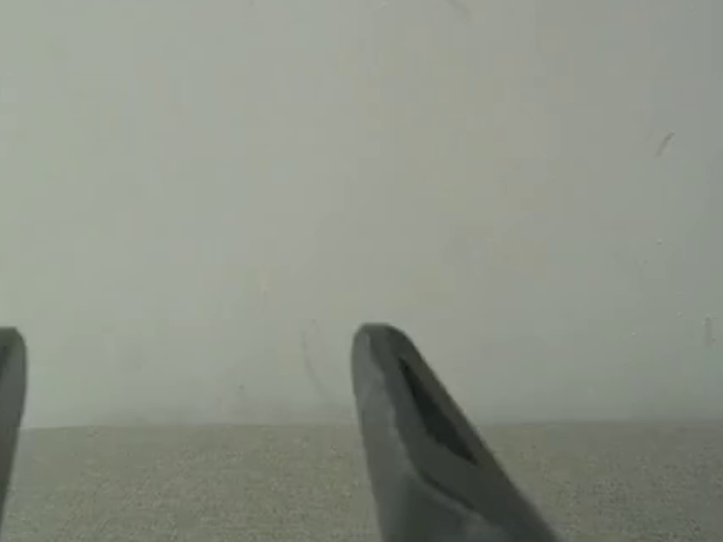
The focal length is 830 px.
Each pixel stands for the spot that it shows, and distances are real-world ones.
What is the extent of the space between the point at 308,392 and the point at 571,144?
0.252m

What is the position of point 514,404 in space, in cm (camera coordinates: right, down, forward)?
(10.3, 9.2, 61.0)

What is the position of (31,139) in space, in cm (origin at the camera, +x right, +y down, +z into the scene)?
(-22.7, -9.1, 54.3)

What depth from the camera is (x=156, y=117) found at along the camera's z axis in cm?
53.0

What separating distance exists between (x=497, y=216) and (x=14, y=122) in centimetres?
32.9

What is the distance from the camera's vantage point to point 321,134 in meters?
0.529

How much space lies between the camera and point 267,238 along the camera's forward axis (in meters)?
0.564

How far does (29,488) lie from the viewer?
0.461 meters

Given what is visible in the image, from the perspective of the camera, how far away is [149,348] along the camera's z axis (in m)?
0.609

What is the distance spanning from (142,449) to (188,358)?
13.2cm

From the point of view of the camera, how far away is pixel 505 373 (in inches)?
23.58

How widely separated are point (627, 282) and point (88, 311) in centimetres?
37.0

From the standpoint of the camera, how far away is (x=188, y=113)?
0.528m

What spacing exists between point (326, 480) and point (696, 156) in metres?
0.290

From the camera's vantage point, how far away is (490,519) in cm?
7.7

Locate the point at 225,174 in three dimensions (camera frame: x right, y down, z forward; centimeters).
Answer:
(-9.1, -6.4, 54.5)

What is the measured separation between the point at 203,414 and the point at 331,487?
0.229 meters

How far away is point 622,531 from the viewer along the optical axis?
371 mm
